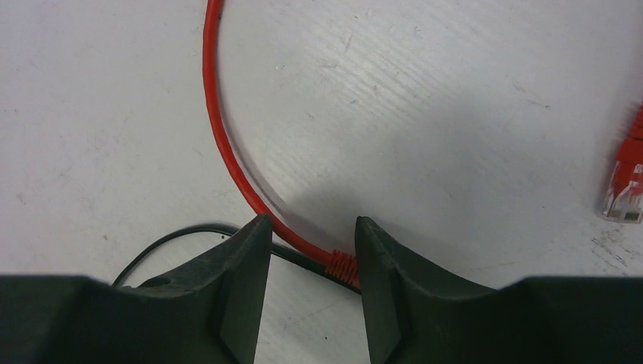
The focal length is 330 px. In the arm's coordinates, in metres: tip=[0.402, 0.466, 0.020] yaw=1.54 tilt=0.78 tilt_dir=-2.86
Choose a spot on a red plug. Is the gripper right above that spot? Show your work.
Red plug: at (622, 211)
Spot straight below the gripper: (316, 218)
Offset right in the picture ≈ 0.119 m
Offset up in the picture ≈ 0.012 m
Picture right, in the arm's axes = (cos(yaw), sin(yaw)) = (cos(1.54), sin(1.54)) = (0.031, 1.000)
Picture up, in the arm's axes = (-sin(yaw), cos(yaw)) = (-1.000, 0.031)
Move = offset right × picture right + offset up × picture up = 0.119 × (0.031, 1.000) + 0.012 × (-1.000, 0.031) = (-0.008, 0.119) m
New position = tip + move = (0.402, 0.466) + (-0.008, 0.119) = (0.394, 0.585) m
Distance to move = √((-0.008)² + 0.119²) = 0.119 m
Lined up (within 0.02 m)? 0.119 ≥ 0.02, so no
